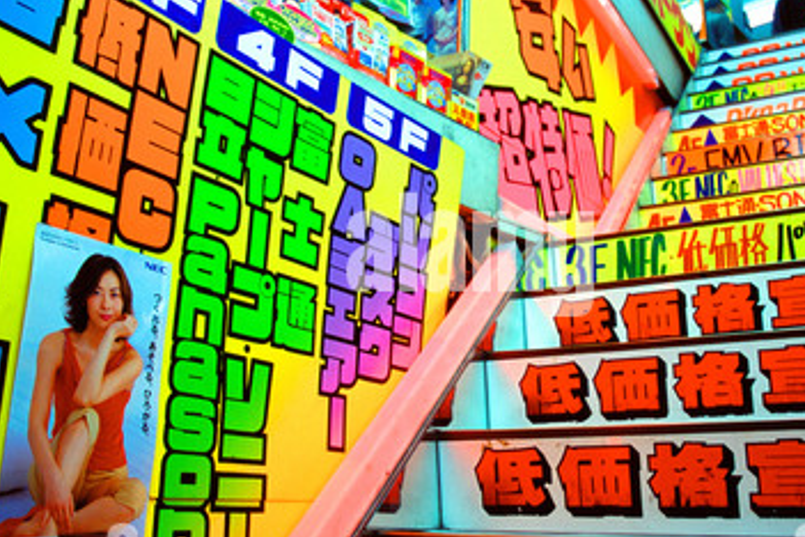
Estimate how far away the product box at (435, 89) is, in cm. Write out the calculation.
Edges: (438, 70), (438, 112)
Physical size ≈ 10.9 cm
Size in pixels = 112 − 70 = 42 px
Focal length ≈ 710 px
Distance from the camera = focal length × physical size ÷ size in pixels = 710 × 10.9 ÷ 42 = 184.3 cm
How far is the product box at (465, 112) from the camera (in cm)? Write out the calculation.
Edges: (447, 103), (479, 118)
Physical size ≈ 9.6 cm
Size in pixels = √((479 − 447)² + (118 − 103)²) = 35 px
Distance from the camera = focal length × physical size ÷ size in pixels = 710 × 9.6 ÷ 35 = 194.7 cm
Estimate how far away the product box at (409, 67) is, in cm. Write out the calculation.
Edges: (409, 37), (404, 94)
Physical size ≈ 14.2 cm
Size in pixels = √((409 − 404)² + (94 − 37)²) = 57 px
Distance from the camera = focal length × physical size ÷ size in pixels = 710 × 14.2 ÷ 57 = 176.9 cm
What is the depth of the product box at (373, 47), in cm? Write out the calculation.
Edges: (354, 3), (386, 82)
Physical size ≈ 19.4 cm
Size in pixels = √((386 − 354)² + (82 − 3)²) = 85 px
Distance from the camera = focal length × physical size ÷ size in pixels = 710 × 19.4 ÷ 85 = 162.0 cm
